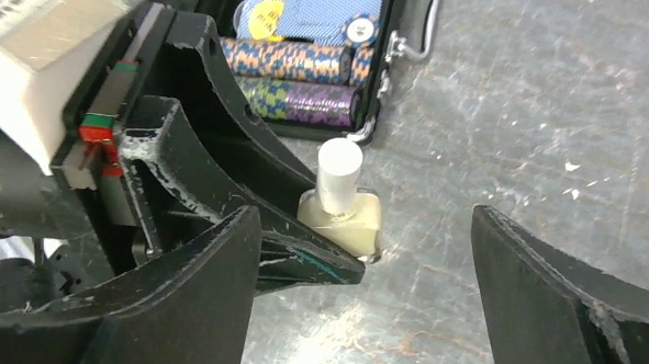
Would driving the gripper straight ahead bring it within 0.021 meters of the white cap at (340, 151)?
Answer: Yes
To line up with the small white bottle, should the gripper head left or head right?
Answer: Left
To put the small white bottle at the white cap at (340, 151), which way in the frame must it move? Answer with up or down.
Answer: Up
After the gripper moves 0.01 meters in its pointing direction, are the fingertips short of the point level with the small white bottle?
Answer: Yes
